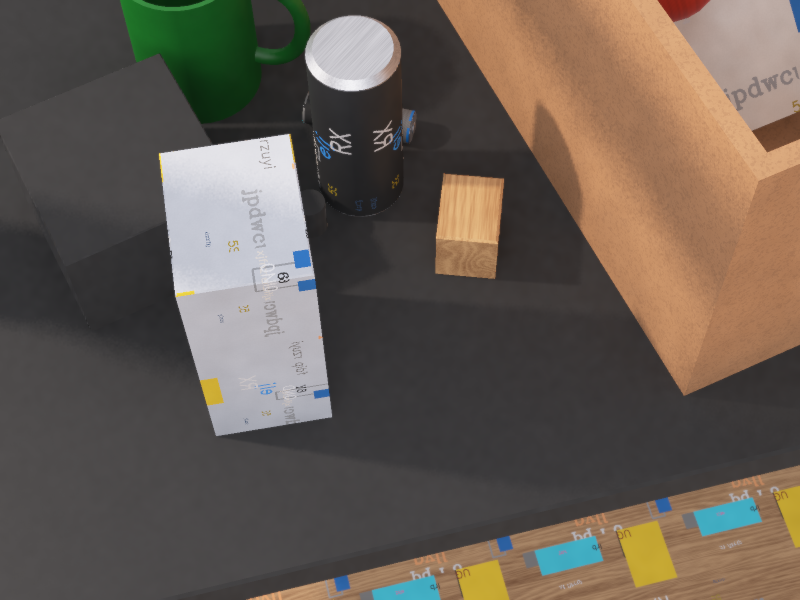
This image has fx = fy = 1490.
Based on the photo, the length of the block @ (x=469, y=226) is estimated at 5.9 centimetres.
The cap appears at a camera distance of 89.4 centimetres.
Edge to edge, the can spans 5.1 centimetres.
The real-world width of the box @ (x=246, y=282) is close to 6.7 centimetres.
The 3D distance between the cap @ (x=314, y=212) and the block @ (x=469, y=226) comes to 9.6 centimetres.
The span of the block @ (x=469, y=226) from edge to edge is 3.6 centimetres.
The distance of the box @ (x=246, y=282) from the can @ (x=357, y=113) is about 15.6 centimetres.
